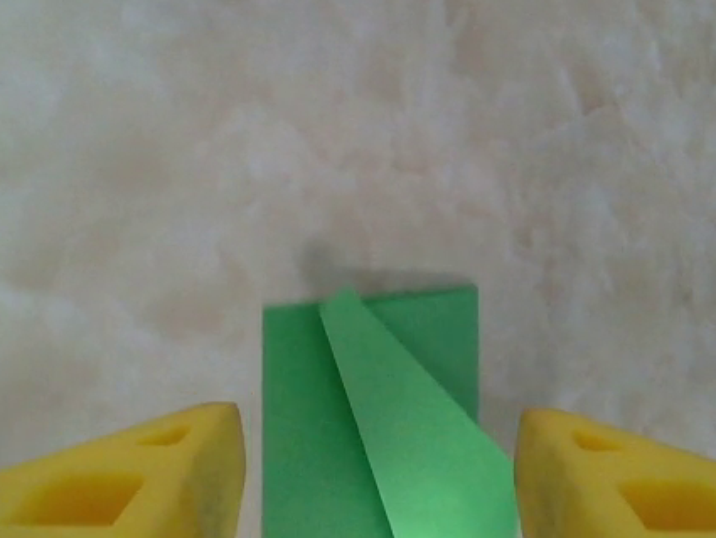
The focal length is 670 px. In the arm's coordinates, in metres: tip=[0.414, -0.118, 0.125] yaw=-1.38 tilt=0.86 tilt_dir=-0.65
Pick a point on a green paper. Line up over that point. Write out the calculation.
Green paper: pixel (443, 478)
Spot straight below the gripper: (108, 346)
Offset right in the image: about 0.109 m
Offset up in the image: about -0.053 m
Image right, in the arm's axes = (cos(yaw), sin(yaw)) = (cos(-1.38), sin(-1.38)) = (0.190, -0.982)
Image up, in the arm's axes = (-sin(yaw), cos(yaw)) = (0.982, 0.190)
Move = offset right * image right + offset up * image up = 0.109 * (0.190, -0.982) + (-0.053) * (0.982, 0.190) = (-0.031, -0.117) m
Target = tip + move = (0.414, -0.118) + (-0.031, -0.117) = (0.383, -0.235) m
Distance to move = sqrt((-0.031)^2 + (-0.117)^2) = 0.121 m
Lined up before moving (within 0.02 m)? 0.121 >= 0.02, so no
